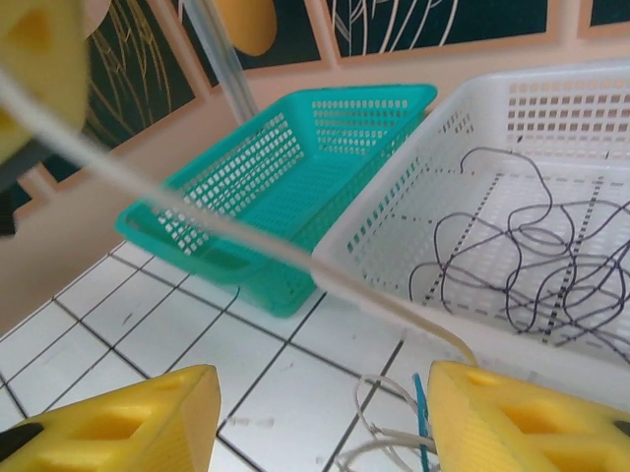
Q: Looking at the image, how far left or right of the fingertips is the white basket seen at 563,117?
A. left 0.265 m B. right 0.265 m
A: B
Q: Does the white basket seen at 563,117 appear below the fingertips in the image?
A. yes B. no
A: B
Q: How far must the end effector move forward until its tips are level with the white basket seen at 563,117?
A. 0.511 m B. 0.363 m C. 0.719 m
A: B
